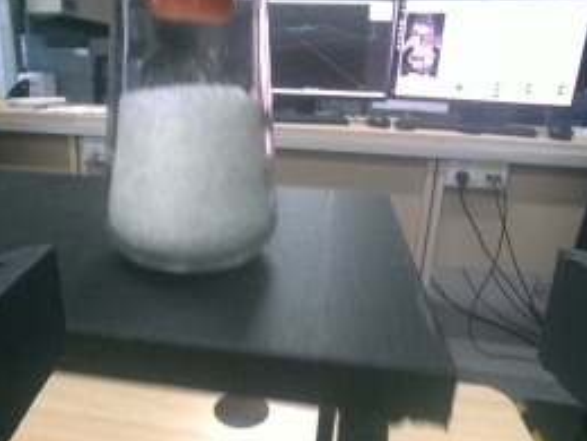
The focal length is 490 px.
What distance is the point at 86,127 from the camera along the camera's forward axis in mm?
1587

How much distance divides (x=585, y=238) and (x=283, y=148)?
33.27 inches

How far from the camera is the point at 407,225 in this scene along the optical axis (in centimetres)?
156.7

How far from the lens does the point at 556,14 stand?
1588mm

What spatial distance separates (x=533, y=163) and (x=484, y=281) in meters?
0.37

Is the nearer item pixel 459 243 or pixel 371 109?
pixel 459 243

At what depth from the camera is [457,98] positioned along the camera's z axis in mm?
1770

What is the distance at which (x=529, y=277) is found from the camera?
155.1cm

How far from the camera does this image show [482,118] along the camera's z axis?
1.74 m

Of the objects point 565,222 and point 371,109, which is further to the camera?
point 371,109

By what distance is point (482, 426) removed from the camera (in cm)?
43.4

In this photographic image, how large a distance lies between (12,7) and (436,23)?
3.20 m

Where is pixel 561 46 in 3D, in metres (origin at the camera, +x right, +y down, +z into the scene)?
(0.830, -0.543, 1.609)

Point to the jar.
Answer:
[193,125]

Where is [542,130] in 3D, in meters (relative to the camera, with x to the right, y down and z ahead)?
(0.778, -0.283, 1.612)

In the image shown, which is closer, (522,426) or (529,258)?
(522,426)

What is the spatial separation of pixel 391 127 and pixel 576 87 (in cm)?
59.0

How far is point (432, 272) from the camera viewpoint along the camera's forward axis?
1628mm
